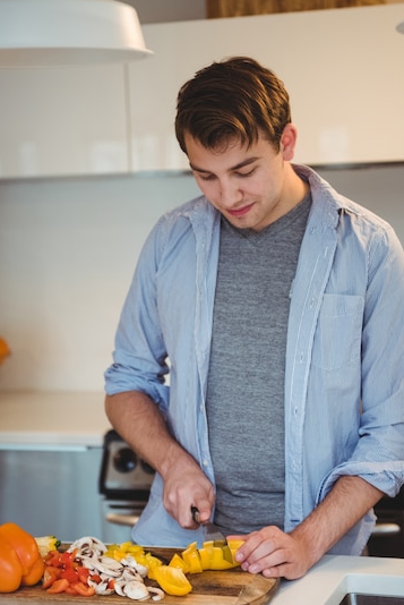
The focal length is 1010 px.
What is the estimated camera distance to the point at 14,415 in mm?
3155

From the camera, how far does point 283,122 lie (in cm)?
186

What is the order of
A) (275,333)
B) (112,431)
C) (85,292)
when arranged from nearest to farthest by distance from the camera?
(275,333)
(112,431)
(85,292)

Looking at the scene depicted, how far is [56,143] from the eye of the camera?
303cm

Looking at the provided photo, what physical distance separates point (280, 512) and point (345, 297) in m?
0.42

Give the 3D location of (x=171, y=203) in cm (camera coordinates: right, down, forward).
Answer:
(-10, -33, 339)

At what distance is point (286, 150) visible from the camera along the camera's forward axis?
1902mm

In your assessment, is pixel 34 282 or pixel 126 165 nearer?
pixel 126 165

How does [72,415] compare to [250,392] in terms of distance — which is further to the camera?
[72,415]

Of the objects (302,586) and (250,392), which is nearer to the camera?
(302,586)

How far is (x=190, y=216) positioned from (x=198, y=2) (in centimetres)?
146

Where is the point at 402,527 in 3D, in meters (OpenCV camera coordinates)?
(0.53, 0.60, 2.68)

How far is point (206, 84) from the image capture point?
6.01ft

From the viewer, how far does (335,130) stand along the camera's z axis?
110 inches

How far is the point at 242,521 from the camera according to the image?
1.90 meters

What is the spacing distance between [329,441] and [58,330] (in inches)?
72.8

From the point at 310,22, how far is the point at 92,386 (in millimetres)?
1477

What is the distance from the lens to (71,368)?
354cm

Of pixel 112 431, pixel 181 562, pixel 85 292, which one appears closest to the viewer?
pixel 181 562

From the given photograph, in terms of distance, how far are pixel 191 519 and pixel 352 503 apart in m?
0.28

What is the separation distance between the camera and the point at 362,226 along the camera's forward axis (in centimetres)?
189

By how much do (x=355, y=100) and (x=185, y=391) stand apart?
118cm

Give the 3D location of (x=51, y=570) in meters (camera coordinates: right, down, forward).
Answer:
(-0.23, 0.41, 1.55)
